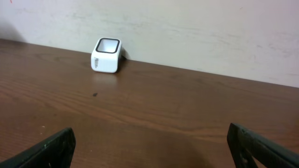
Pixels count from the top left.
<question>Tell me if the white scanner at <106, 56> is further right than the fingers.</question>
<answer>no</answer>
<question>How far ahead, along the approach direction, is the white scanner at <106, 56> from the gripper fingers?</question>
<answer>Approx. 0.392m.</answer>
